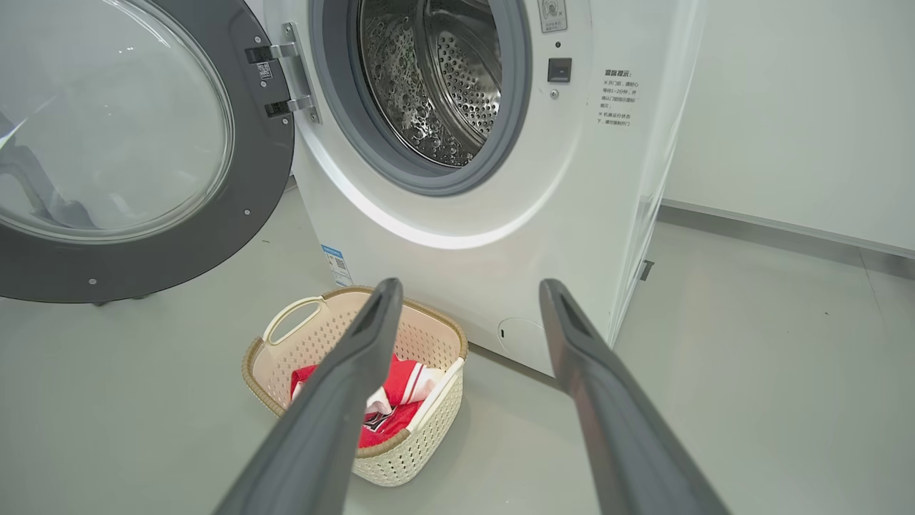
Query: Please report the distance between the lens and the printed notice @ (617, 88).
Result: 29.5 centimeters.
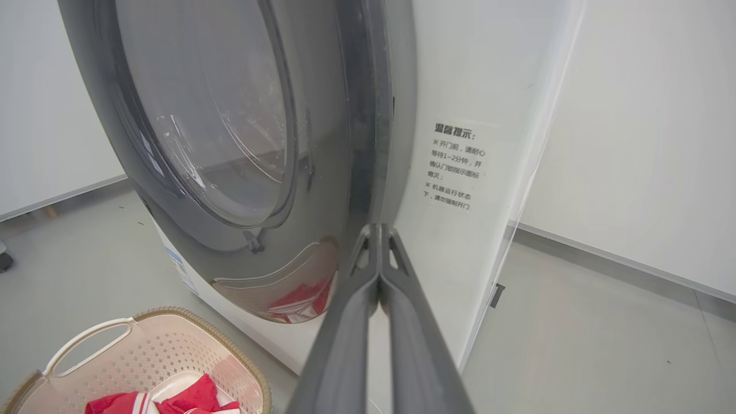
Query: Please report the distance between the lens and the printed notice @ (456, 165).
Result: 15.5 centimeters.
